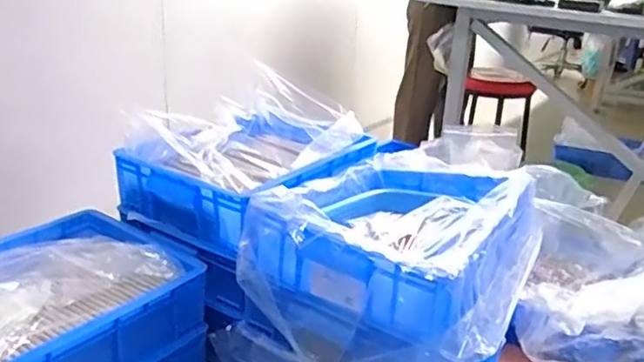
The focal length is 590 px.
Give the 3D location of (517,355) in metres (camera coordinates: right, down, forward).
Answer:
(0.399, 0.357, 1.209)

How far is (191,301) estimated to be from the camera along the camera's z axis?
89.2cm

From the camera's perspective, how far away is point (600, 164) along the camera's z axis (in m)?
2.50

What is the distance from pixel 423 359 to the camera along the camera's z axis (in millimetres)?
680

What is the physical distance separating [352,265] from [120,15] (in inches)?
61.64

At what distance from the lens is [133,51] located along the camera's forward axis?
6.637 feet

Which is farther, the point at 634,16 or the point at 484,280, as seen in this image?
the point at 634,16

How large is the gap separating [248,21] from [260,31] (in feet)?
0.25

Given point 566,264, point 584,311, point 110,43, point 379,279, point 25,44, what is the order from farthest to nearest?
point 110,43 > point 25,44 > point 566,264 > point 584,311 > point 379,279

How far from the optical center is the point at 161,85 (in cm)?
210.5

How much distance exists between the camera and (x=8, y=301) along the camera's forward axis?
0.81 m

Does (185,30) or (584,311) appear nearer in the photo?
(584,311)

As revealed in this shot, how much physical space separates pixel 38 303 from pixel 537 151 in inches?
97.25

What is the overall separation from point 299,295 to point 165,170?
0.34m

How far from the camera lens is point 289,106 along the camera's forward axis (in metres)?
1.15

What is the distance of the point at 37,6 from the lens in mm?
1751

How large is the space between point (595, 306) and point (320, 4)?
1.82 metres

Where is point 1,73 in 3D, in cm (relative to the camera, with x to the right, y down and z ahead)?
(-97.5, -32.7, 180.0)

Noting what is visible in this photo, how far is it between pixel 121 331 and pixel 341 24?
207.5cm

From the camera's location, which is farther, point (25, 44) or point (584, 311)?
point (25, 44)

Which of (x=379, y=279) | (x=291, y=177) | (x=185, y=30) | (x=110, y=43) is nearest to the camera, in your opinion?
(x=379, y=279)

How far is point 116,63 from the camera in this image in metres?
2.03

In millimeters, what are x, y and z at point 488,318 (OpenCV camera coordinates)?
(207, 170, 734)
